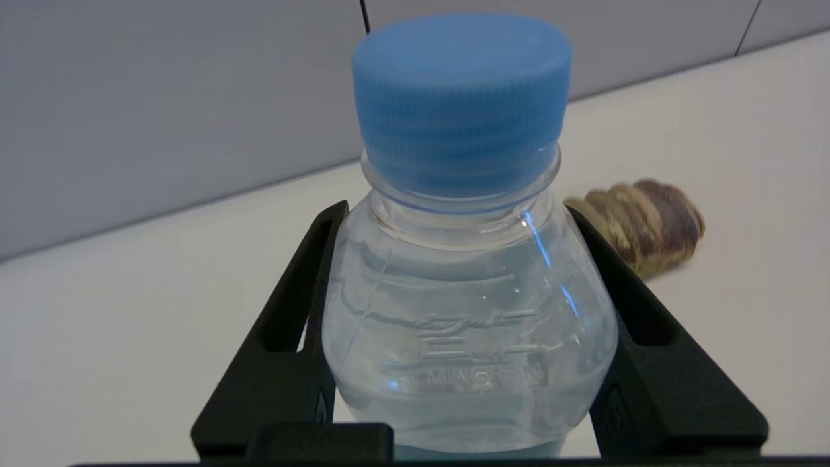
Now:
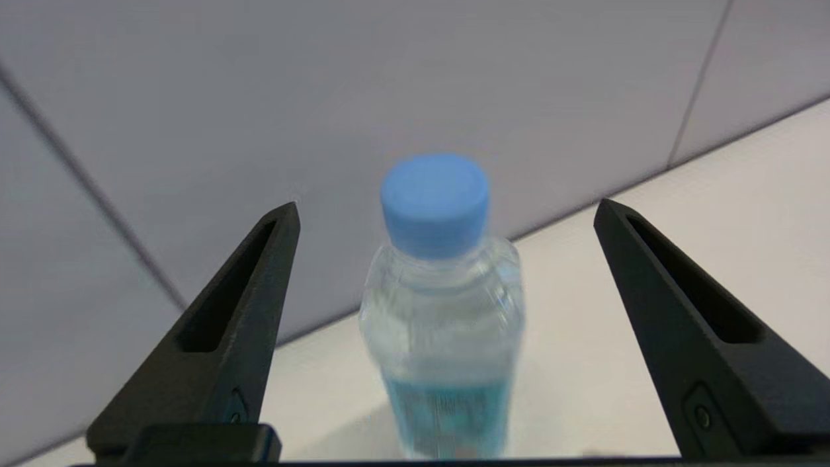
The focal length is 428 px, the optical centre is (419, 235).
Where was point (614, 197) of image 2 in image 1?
[681, 77]
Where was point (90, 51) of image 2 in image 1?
out of view
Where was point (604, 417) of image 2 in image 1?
hidden
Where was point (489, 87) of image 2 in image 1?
out of view
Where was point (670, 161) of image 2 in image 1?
[739, 48]
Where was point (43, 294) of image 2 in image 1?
[319, 62]
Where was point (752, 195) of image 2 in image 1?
[802, 79]
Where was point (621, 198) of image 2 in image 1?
[686, 77]
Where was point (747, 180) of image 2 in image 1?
[801, 69]
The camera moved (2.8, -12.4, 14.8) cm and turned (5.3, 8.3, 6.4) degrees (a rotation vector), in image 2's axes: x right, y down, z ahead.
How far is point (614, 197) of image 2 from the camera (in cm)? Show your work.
Match in image 1: (681, 77)
Lens distortion: small
Corrected for the turn = (681, 77) rotated by (-5.3, -8.3, -6.4) degrees = (581, 108)
Shift in y = 108 - 197 = -89 px
Pixels from centre = 108 - 235 = -127 px
Depth = (focal length * move down - pixels from centre * move ahead) / shift = (428 * (-12.4) - (-127) * 14.8) / (-89) = (-5307.2 - (-1879.6)) / (-89) = -3427.6 / (-89) = 38.5 cm
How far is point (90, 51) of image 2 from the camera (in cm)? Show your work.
Match in image 1: out of view, so can't triangulate
Depth by eye ≈ 14.8 cm
